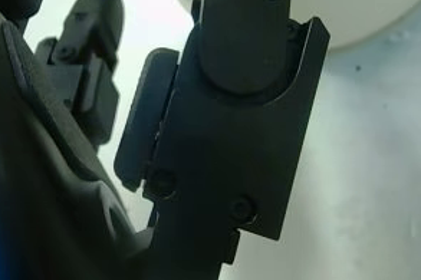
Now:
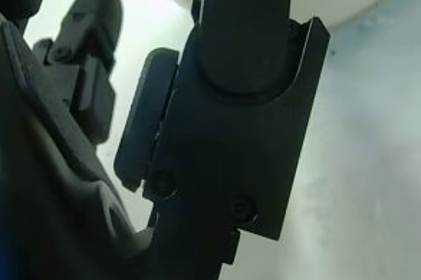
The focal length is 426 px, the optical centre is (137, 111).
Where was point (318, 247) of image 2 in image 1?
[351, 268]
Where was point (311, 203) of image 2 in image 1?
[342, 222]
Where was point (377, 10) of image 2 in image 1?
[401, 25]
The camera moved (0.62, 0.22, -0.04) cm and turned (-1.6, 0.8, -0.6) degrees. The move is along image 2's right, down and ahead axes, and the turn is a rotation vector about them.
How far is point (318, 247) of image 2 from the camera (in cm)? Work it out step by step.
Match in image 1: (351, 268)
Lens distortion: small
With the camera's turn undone = (351, 268) rotated by (1.6, -0.8, 0.6) degrees = (340, 256)
Disparity in x = 340 - 318 = 22 px
Pixels from centre = 340 - 137 = 203 px
Depth = (focal length * move right - pixels from centre * move ahead) / disparity = (426 * 0.62 - 203 * (-0.04)) / 22 = (264.12 - (-8.12)) / 22 = 272.24 / 22 = 12.4 cm
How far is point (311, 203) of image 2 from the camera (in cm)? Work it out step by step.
Match in image 1: (342, 222)
Lens distortion: small
With the camera's turn undone = (342, 222) rotated by (1.6, -0.8, 0.6) degrees = (332, 211)
Disparity in x = 332 - 311 = 21 px
Pixels from centre = 332 - 137 = 195 px
Depth = (focal length * move right - pixels from centre * move ahead) / disparity = (426 * 0.62 - 195 * (-0.04)) / 21 = (264.12 - (-7.8)) / 21 = 271.92 / 21 = 12.9 cm
